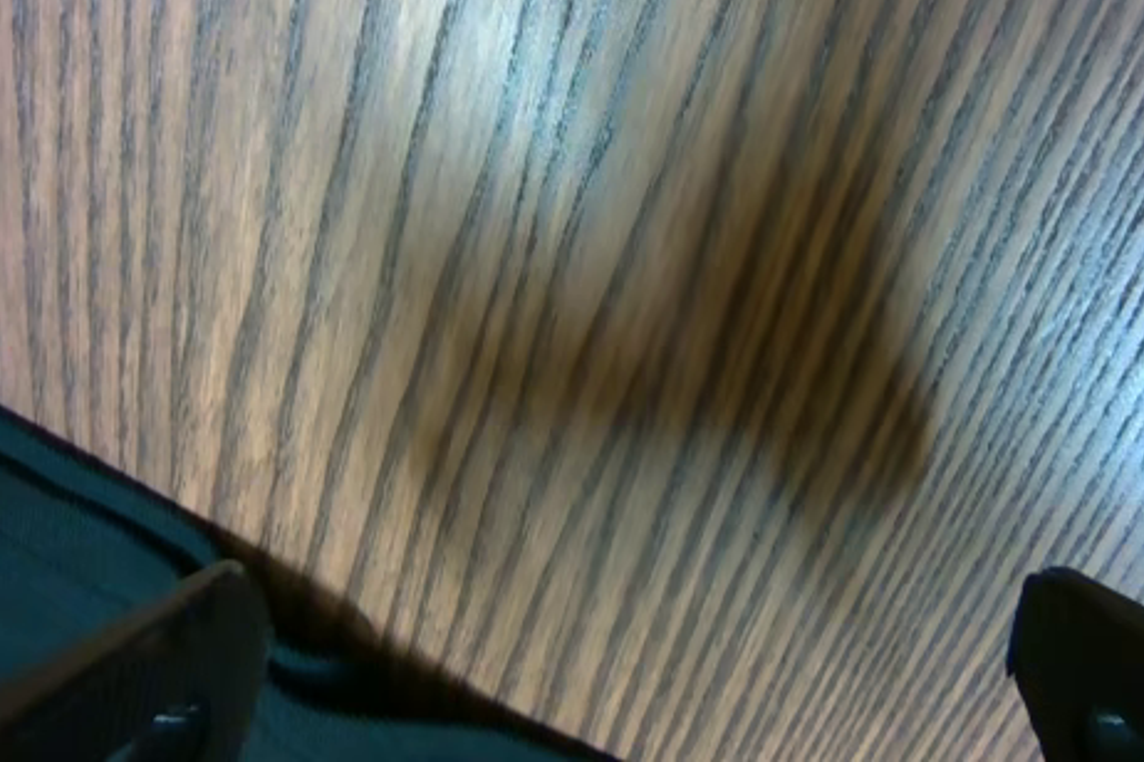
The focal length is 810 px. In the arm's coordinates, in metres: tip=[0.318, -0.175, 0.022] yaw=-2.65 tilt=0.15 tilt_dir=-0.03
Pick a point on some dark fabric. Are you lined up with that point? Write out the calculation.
Dark fabric: pixel (16, 543)
Spot straight below the gripper: (664, 473)
Gap right in the image ≈ -0.120 m
Gap up in the image ≈ -0.027 m
Image right, in the arm's axes = (cos(yaw), sin(yaw)) = (cos(-2.65), sin(-2.65)) = (-0.882, -0.472)
Image up, in the arm's axes = (-sin(yaw), cos(yaw)) = (0.472, -0.882)
Move = gap right * image right + gap up * image up = -0.120 * (-0.882, -0.472) + (-0.027) * (0.472, -0.882) = (0.093, 0.080) m
Target = tip + move = (0.318, -0.175) + (0.093, 0.080) = (0.411, -0.095) m
Length of the move = sqrt(0.093^2 + 0.080^2) = 0.123 m
Lined up (within 0.02 m)? 0.123 >= 0.02, so no
